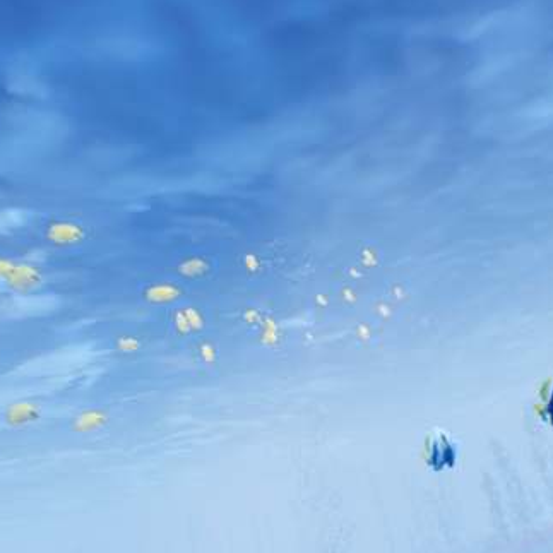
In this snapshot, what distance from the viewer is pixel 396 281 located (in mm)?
21163

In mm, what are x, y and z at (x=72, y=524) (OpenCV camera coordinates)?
(-26257, 32234, 68897)

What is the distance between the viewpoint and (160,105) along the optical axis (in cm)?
1137

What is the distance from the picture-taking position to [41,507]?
167ft

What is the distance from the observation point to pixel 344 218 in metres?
16.3

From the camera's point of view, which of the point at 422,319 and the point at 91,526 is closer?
the point at 422,319

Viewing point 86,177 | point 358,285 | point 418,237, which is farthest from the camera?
point 358,285

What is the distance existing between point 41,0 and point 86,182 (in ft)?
13.6

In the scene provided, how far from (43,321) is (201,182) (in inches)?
313

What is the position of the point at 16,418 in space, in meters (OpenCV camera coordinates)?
(-5.81, 3.27, 12.54)

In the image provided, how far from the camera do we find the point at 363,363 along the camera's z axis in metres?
30.7

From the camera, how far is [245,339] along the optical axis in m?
23.3

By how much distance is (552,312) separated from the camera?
97.5ft

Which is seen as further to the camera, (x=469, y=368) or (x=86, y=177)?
(x=469, y=368)

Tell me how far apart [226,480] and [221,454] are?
19.2 metres

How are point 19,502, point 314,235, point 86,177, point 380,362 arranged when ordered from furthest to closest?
1. point 19,502
2. point 380,362
3. point 314,235
4. point 86,177

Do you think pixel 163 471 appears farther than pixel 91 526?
No

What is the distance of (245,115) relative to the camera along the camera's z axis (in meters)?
12.0

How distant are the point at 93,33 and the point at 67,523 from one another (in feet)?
229

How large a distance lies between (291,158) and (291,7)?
12.5 feet

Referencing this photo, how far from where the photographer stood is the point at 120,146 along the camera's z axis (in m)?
12.1

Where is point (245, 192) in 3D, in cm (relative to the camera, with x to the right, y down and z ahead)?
(-69, -194, 1428)

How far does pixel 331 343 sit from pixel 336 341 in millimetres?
264
